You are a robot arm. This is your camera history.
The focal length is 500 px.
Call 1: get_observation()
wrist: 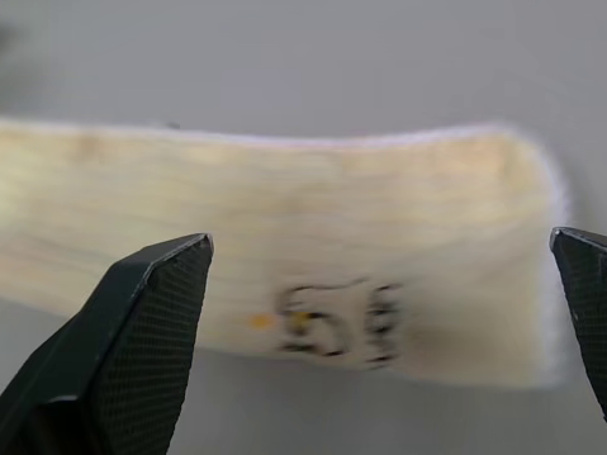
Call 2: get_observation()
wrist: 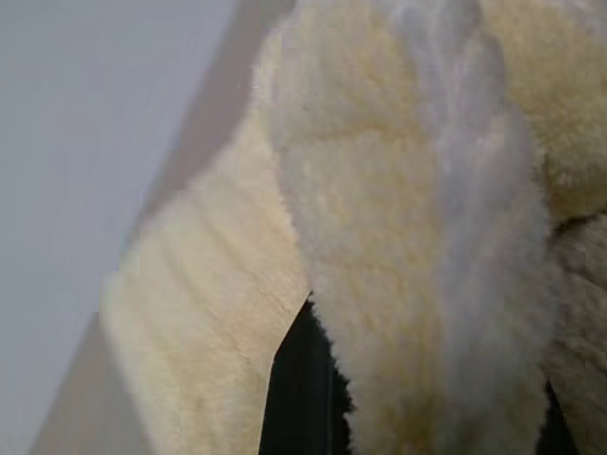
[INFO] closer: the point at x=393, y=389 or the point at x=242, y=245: The point at x=393, y=389
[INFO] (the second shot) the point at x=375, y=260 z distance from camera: 6.0 cm
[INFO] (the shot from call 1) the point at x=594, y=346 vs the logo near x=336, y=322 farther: The logo near x=336, y=322
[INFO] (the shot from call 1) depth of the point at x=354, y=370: 16.5 cm
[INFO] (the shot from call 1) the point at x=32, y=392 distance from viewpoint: 6.0 cm
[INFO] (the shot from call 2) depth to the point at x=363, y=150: 6.2 cm
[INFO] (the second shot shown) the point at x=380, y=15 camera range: 6.5 cm
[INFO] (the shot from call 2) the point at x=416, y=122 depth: 6.2 cm
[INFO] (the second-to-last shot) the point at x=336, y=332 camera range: 17.8 cm
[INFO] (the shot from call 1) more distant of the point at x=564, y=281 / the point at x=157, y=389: The point at x=564, y=281
